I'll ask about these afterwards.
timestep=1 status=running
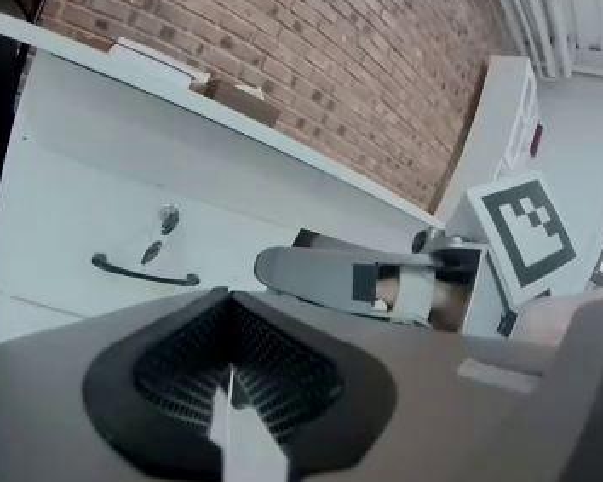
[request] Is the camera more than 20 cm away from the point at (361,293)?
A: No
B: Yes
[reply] A
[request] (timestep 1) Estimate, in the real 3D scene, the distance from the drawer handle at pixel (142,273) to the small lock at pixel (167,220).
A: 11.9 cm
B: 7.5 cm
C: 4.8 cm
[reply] B
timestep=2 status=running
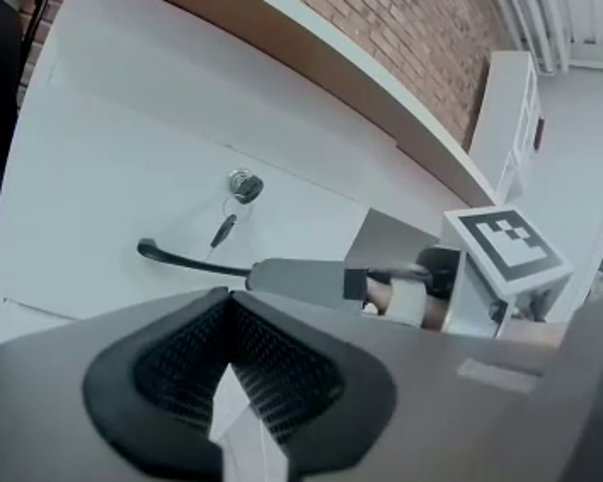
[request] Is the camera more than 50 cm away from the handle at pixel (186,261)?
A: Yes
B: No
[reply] B
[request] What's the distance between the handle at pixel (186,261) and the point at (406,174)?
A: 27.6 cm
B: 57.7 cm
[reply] A
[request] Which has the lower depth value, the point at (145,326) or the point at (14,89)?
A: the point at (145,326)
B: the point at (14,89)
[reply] A
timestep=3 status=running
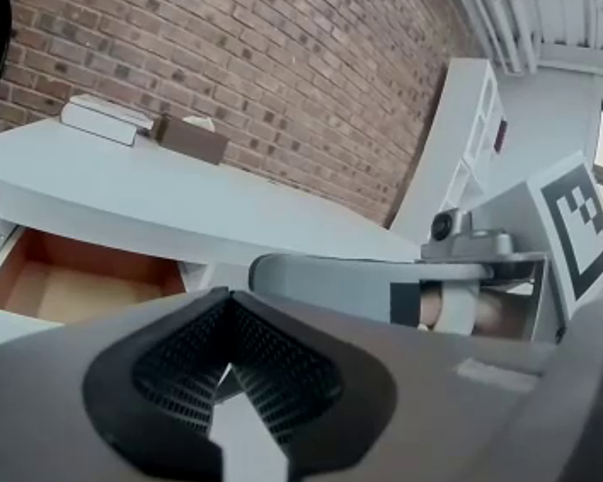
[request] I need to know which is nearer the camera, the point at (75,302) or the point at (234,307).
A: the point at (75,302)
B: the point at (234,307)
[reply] B
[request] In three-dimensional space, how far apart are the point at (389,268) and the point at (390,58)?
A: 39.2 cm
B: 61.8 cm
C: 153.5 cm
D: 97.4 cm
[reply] C
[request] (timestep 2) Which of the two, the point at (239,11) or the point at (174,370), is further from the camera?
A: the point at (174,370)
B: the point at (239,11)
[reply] B
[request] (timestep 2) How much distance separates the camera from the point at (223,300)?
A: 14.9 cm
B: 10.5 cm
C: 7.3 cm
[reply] B
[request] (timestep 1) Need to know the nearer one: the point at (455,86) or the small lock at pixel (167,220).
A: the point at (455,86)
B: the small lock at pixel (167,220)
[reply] B
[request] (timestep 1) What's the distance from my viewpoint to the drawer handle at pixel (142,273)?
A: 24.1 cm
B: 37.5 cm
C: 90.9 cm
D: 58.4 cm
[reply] A
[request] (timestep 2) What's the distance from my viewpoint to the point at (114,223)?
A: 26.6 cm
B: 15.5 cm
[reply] B
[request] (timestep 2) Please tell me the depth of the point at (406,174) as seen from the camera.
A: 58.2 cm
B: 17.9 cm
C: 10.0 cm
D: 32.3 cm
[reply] D
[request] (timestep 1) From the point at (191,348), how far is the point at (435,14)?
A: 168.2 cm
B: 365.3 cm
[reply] A
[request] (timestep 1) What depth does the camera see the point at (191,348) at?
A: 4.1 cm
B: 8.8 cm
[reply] B
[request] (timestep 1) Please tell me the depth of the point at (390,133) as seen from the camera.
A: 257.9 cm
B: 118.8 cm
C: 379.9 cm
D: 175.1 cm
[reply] B
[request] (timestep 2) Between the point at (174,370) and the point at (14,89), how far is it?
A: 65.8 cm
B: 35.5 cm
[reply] A
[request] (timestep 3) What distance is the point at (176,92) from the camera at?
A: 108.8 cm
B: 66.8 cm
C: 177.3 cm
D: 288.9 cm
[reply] B
